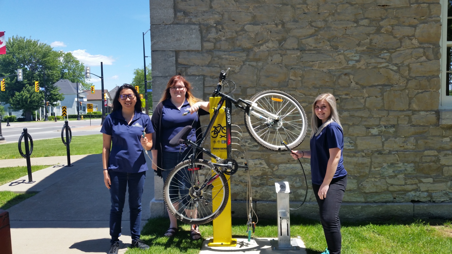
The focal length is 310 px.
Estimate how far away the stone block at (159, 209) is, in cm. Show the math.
Endpoints: (154, 198), (154, 217)
Real size ~ 30.3 cm
Size in the image = 217 - 198 = 19 px
Depth = focal length * real size / size in the image = 310 * 30.3 / 19 = 494.4 cm
